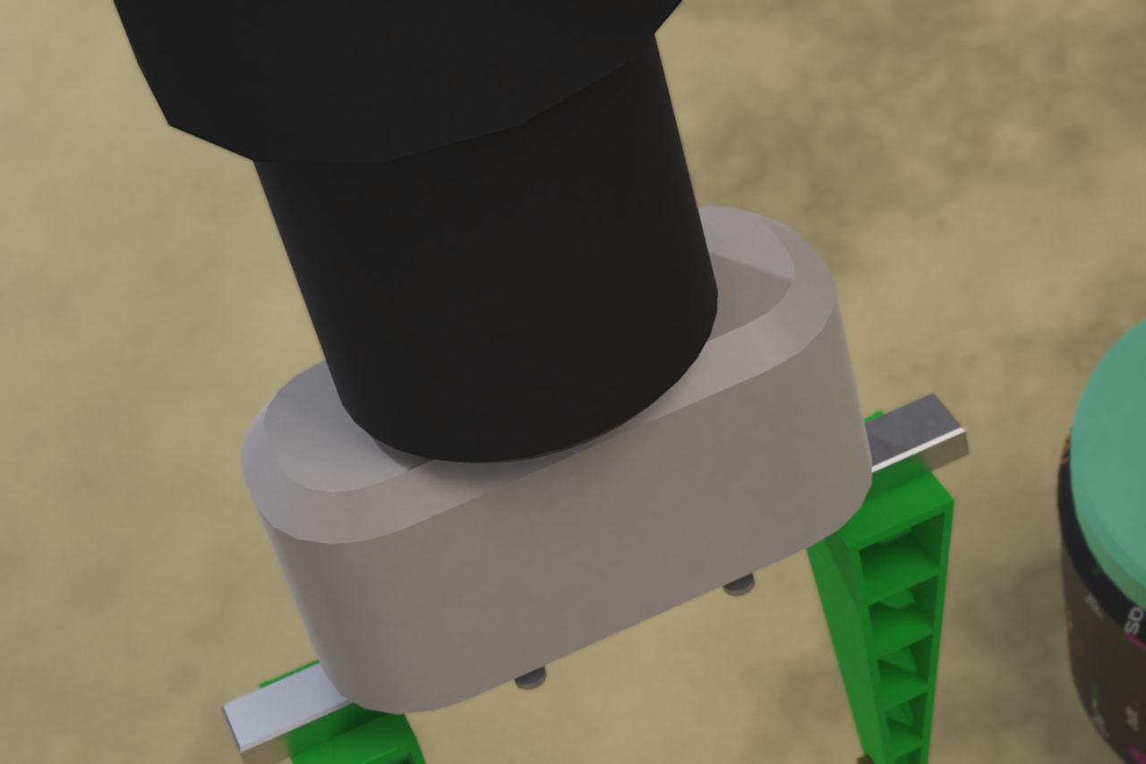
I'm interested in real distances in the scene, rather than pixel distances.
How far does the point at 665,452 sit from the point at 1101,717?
247 mm

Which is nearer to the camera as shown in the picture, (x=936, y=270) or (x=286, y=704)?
(x=286, y=704)

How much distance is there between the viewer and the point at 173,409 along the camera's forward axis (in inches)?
27.92

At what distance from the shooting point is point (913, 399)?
67.2 centimetres

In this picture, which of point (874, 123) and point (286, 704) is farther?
point (874, 123)

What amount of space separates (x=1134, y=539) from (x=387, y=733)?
0.600ft

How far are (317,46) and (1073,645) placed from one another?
1.066ft

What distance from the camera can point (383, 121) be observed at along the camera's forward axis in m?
0.326

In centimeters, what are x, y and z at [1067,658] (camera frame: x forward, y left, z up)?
(63.2, -11.2, -6.3)

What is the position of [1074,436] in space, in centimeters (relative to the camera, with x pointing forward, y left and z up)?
(55.0, -9.9, -1.1)

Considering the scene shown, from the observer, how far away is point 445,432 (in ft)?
1.220

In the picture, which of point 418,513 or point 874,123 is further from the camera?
point 874,123

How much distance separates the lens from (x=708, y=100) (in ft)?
2.381

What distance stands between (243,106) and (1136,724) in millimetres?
317

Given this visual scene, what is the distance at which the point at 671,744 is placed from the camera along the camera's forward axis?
25.17 inches

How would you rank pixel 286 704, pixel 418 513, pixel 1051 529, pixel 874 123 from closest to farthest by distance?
pixel 418 513, pixel 286 704, pixel 1051 529, pixel 874 123

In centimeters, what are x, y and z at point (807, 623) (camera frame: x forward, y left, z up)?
(64.8, -5.4, -5.6)

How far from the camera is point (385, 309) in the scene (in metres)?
0.360

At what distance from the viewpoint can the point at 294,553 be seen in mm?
387

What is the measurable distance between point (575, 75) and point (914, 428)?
0.398 ft

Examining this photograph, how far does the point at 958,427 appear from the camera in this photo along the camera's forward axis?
42.9 cm

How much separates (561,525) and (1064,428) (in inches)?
11.64

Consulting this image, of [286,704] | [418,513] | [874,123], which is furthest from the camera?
[874,123]
